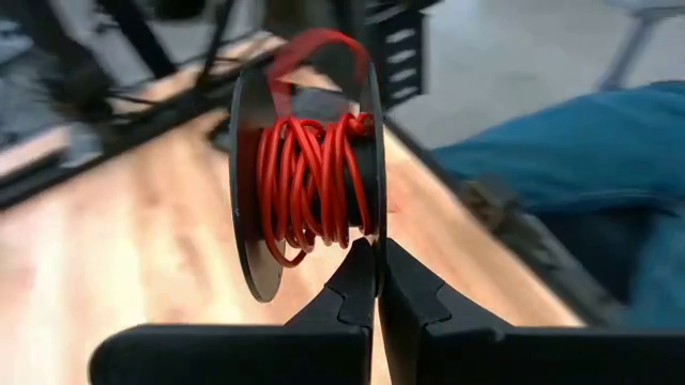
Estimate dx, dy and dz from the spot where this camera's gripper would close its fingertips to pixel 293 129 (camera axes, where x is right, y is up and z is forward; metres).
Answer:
(-0.027, 0.041, 0.003)

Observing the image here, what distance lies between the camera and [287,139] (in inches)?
4.42

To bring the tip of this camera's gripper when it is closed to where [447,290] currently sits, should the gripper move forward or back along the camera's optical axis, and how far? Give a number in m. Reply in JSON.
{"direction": "back", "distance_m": 0.038}

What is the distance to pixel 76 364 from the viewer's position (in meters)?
0.368

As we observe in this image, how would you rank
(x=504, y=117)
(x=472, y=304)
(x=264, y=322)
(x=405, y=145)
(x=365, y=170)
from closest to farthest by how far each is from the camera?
(x=472, y=304), (x=365, y=170), (x=264, y=322), (x=405, y=145), (x=504, y=117)

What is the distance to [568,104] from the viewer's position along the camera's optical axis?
60.9cm

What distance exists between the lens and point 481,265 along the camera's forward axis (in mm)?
346

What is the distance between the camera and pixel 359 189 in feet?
0.349

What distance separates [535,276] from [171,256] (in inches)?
16.21

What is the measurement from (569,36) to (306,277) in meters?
1.937

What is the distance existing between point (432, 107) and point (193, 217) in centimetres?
134.2

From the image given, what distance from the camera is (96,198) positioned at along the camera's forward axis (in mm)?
528

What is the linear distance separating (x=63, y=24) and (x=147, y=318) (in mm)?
379

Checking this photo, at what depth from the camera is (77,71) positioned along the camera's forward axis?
45.8 centimetres

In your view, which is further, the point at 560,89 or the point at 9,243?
the point at 560,89

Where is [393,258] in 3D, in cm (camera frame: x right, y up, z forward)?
(1.3, -1.6, 9.1)

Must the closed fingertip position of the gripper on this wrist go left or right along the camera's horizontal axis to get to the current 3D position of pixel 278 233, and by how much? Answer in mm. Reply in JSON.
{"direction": "left", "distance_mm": 32}

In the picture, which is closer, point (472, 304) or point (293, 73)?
point (472, 304)

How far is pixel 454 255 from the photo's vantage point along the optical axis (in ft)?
1.176

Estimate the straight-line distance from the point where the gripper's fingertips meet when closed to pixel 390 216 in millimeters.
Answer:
296

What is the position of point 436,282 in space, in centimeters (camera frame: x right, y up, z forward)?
(2.0, -1.9, 7.5)

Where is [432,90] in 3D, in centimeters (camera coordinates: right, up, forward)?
(41.9, 50.6, 165.4)

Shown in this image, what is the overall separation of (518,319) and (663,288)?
0.841ft

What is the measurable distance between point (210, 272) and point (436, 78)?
1.577 metres

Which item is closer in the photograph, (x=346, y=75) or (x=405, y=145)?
(x=346, y=75)

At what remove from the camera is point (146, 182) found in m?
0.527

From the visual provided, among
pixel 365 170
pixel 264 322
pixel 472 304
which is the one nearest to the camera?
pixel 472 304
